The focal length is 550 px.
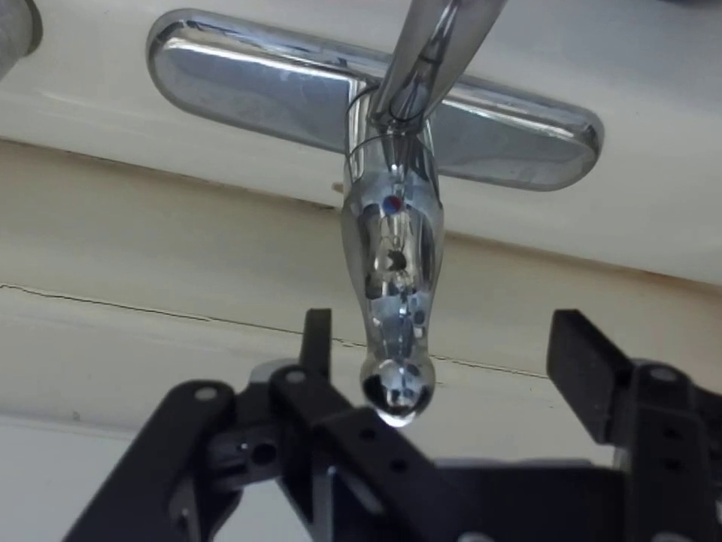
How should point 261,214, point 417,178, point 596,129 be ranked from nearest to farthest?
point 417,178 < point 596,129 < point 261,214

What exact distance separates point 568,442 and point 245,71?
10.95 inches

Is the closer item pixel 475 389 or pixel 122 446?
pixel 122 446

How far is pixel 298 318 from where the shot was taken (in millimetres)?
330

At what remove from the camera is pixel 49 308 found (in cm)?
29.3

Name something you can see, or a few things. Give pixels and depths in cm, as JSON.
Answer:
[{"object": "chrome base plate", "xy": [258, 89], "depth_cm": 29.5}]

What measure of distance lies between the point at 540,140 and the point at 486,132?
3.1 centimetres

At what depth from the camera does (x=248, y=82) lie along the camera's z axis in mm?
292

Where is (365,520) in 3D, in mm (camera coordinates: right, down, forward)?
(1, 38, 83)

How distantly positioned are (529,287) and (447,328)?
0.07m

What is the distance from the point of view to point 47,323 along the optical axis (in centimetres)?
28.8

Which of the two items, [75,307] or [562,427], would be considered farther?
[562,427]

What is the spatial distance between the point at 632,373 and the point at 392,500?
0.07 m

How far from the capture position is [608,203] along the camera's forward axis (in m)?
0.35

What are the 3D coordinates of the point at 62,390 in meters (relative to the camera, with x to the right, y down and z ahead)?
(-0.151, 0.060, 0.273)

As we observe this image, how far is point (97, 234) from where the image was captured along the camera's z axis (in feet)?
1.05

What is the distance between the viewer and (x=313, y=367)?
12.6cm

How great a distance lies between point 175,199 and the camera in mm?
347
